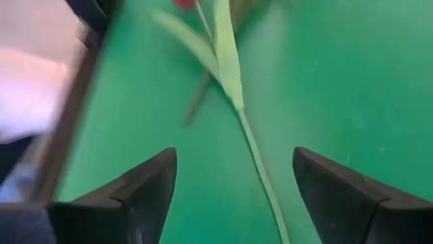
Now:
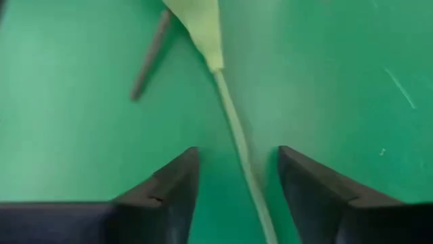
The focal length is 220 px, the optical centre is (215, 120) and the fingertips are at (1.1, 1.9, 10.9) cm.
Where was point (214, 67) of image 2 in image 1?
[238, 107]
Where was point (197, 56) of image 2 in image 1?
[225, 100]
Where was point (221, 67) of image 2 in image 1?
[242, 107]
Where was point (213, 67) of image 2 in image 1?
[239, 108]
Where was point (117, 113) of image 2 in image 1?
[174, 138]
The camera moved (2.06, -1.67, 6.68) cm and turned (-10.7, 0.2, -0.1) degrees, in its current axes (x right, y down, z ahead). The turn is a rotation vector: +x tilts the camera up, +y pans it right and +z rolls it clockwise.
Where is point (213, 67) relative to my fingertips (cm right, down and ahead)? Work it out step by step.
In image 1: (239, 108)
Lens distortion: small
With the camera's turn undone = (239, 108) rotated by (10.7, -0.2, 0.1) degrees = (239, 66)
Shift in x = 239 - 213 = 26 px
Pixels from centre = 239 - 215 = 24 px
Depth = (focal length * move right - pixels from centre * move ahead) / shift = (220 * 2.06 - 24 * 6.68) / 26 = (453.2 - 160.32) / 26 = 292.88 / 26 = 11.3 cm
Right of the camera = (x - centre x) * depth / focal length = (213 - 215) * 11.3 / 220 = -0.1 cm
Down from the camera = (y - centre y) * depth / focal length = (67 - 120) * 11.3 / 220 = -2.7 cm
From the fingertips = (right, down, depth) - fingertips = (-0.1, -2.7, 11.3) - (1.1, 1.9, 10.9) = (-1.2, -4.6, 0.4) cm
Between the fingers? no
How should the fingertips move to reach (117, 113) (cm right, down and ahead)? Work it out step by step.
In image 1: (174, 138)
Lens distortion: small
With the camera's turn undone = (174, 138) rotated by (10.7, -0.2, 0.1) degrees = (173, 97)
Shift in x = 173 - 117 = 56 px
Pixels from centre = 173 - 215 = -42 px
Depth = (focal length * move right - pixels from centre * move ahead) / shift = (220 * 2.06 - (-42) * 6.68) / 56 = (453.2 - (-280.56)) / 56 = 733.76 / 56 = 13.1 cm
Right of the camera = (x - centre x) * depth / focal length = (117 - 215) * 13.1 / 220 = -5.8 cm
Down from the camera = (y - centre y) * depth / focal length = (113 - 120) * 13.1 / 220 = -0.4 cm
From the fingertips = (right, down, depth) - fingertips = (-5.8, -0.4, 13.1) - (1.1, 1.9, 10.9) = (-6.9, -2.3, 2.2) cm
Between the fingers? no
